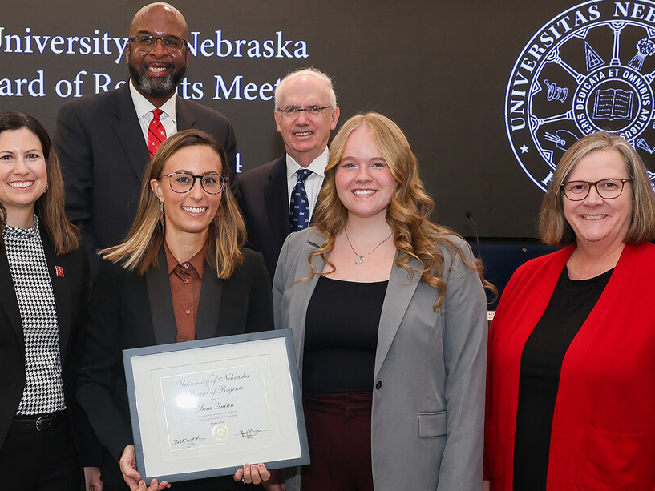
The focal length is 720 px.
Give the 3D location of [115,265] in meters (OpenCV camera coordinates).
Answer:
(-0.65, 0.06, 2.20)

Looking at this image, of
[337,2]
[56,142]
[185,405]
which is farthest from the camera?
[337,2]

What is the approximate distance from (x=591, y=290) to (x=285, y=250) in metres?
1.02

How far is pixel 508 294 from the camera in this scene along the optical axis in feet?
8.59

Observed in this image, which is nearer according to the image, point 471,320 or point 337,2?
point 471,320

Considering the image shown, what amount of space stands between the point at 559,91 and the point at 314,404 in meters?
4.24

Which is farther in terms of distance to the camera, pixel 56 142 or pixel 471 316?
pixel 56 142

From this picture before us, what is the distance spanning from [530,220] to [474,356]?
12.5 feet

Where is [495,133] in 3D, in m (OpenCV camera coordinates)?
(1.31, -0.88, 5.68)

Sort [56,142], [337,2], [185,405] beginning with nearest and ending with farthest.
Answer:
[185,405] < [56,142] < [337,2]

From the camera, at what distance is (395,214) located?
229 cm

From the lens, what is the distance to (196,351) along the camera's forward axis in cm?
206

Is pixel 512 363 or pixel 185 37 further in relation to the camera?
pixel 185 37

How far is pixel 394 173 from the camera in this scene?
2.27 m

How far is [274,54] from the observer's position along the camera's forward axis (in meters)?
5.42

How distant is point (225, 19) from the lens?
5382 millimetres

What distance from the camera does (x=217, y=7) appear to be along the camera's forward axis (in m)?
5.35

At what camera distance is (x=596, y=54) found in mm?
5623

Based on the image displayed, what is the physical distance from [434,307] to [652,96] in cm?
433

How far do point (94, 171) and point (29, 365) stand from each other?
3.96 feet

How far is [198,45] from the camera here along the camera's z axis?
5.36m

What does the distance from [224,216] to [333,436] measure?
2.57ft

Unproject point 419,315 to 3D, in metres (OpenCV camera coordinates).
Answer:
(0.27, 0.21, 2.14)
